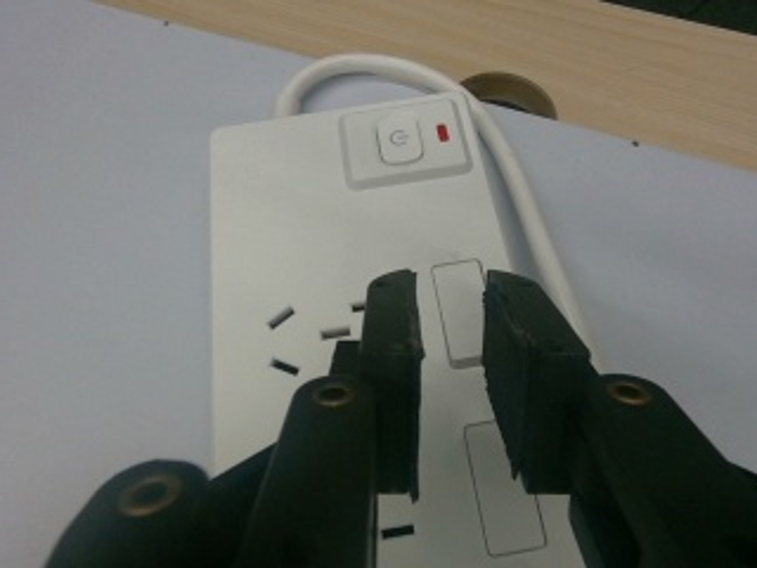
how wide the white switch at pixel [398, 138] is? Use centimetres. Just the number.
1.2

